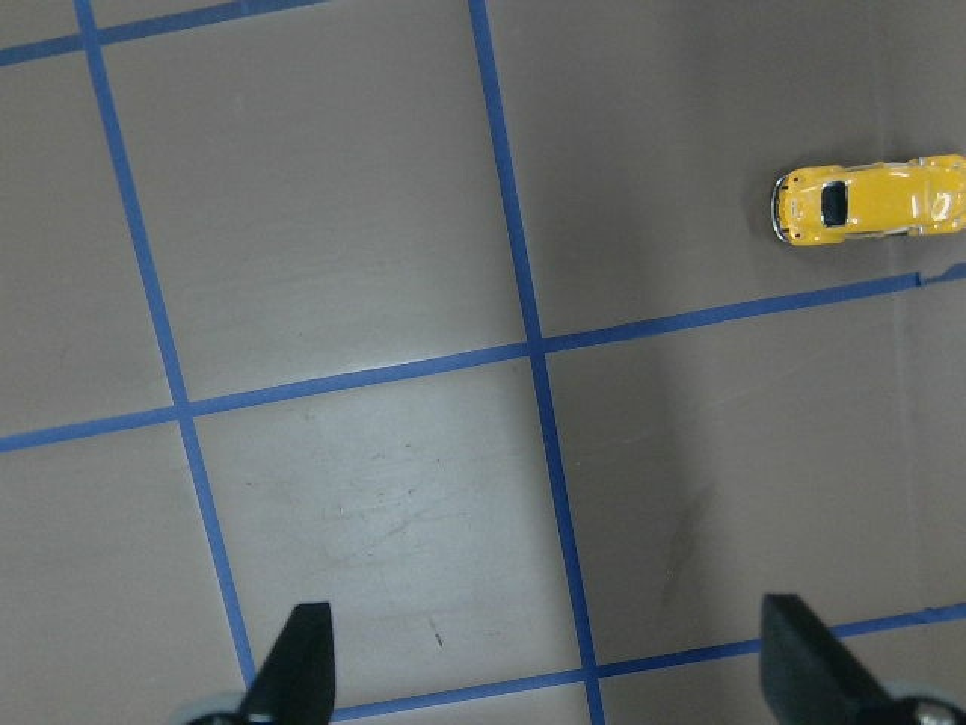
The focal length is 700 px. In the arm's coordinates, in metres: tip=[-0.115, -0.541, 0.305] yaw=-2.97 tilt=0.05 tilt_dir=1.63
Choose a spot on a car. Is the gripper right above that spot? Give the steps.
Car: pixel (823, 204)
Spot straight below the gripper: (508, 379)
Gap right in the picture ≈ 0.190 m
Gap up in the picture ≈ 0.112 m
Picture right, in the arm's axes = (cos(yaw), sin(yaw)) = (cos(-2.97), sin(-2.97)) = (-0.985, -0.171)
Picture up, in the arm's axes = (-sin(yaw), cos(yaw)) = (0.171, -0.985)
Move = gap right · picture right + gap up · picture up = 0.190 · (-0.985, -0.171) + 0.112 · (0.171, -0.985) = (-0.168, -0.143) m
New position = tip + move = (-0.115, -0.541) + (-0.168, -0.143) = (-0.283, -0.684) m
Length of the move = √((-0.168)² + (-0.143)²) = 0.221 m
Lined up (within 0.02 m)? 0.221 ≥ 0.02, so no
